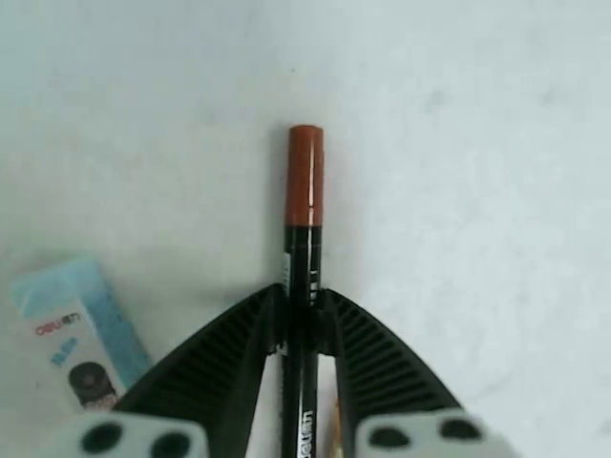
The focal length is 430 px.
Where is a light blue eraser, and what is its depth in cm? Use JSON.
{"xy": [79, 334], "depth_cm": 11.6}
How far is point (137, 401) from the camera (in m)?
0.085
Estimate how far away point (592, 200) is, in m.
0.136
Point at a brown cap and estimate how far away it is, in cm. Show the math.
Pixel: (305, 176)
Edges: (304, 226), (306, 125)
Size in pixels = sqrt((306 - 304)**2 + (226 - 125)**2) = 101 px
Real size ~ 2.9 cm
Distance = focal length * real size / size in pixels = 430 * 2.9 / 101 = 12.3 cm
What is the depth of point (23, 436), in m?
0.131
